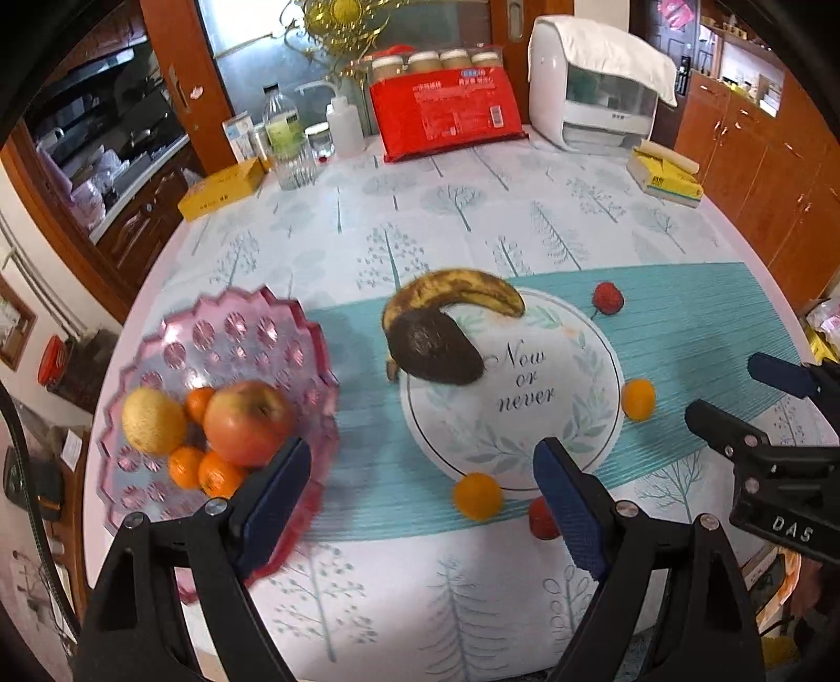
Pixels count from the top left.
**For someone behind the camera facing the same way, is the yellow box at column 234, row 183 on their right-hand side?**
no

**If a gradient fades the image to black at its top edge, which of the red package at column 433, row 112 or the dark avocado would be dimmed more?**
the red package

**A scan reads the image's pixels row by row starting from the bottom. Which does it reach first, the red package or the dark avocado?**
the dark avocado

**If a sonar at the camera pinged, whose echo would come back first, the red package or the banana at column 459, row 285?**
the banana

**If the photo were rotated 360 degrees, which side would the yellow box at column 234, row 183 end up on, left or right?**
left

